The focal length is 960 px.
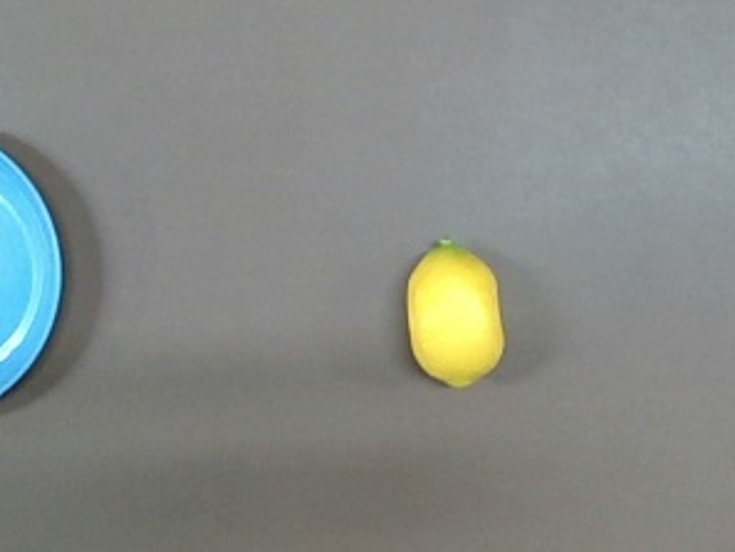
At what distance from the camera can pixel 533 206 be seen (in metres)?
0.63

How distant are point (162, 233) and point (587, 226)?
0.29 m

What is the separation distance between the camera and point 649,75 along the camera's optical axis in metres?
0.61

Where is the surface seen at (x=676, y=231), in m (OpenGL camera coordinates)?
(0.204, 0.029, -0.612)

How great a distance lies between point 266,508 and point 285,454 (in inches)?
1.59

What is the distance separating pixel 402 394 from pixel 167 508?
181mm

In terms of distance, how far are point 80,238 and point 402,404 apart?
24.6cm

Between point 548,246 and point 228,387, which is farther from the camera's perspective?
point 228,387

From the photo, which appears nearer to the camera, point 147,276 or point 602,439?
point 602,439

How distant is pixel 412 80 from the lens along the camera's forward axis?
63.4 cm

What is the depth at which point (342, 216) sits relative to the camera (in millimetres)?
649

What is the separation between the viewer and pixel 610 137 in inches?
24.20

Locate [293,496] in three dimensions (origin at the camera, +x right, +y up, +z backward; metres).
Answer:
(-0.048, -0.149, -0.668)

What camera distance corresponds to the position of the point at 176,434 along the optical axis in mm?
679

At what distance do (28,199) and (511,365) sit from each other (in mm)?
338

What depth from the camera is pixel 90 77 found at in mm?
670

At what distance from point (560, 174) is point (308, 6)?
202mm

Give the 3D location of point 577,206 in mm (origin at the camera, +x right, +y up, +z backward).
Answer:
(139, 46, -622)

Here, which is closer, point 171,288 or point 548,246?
point 548,246

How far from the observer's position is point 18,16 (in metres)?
0.68

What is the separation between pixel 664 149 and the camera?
23.99 inches
